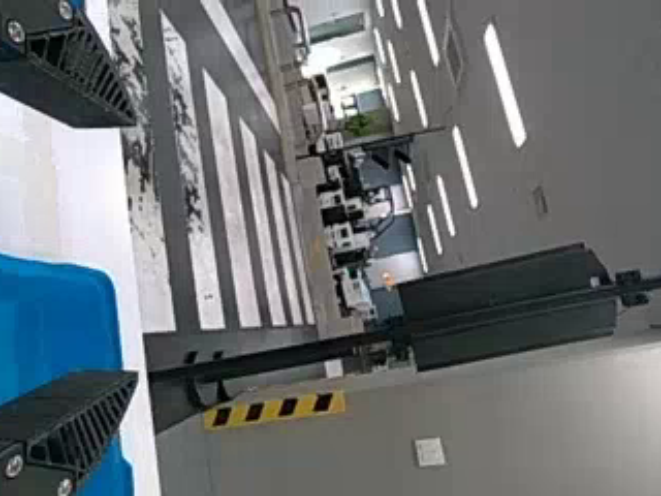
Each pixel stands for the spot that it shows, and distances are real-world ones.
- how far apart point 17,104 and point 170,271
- 201 cm
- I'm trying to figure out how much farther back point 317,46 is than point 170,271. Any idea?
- 602 cm
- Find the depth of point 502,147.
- 514 cm
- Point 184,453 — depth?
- 215 cm
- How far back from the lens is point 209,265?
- 302 cm
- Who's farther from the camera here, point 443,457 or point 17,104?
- Point 443,457
